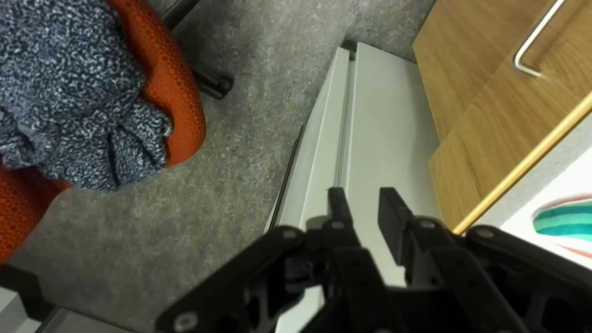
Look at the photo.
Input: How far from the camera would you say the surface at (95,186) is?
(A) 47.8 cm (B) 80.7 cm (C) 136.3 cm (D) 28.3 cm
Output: B
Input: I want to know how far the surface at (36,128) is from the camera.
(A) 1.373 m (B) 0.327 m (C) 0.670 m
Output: C
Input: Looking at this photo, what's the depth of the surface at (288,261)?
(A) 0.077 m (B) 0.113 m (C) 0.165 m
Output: B
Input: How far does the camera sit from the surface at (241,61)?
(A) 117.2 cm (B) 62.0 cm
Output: A
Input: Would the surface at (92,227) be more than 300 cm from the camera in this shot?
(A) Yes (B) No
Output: B
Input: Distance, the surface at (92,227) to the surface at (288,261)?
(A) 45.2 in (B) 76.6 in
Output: B
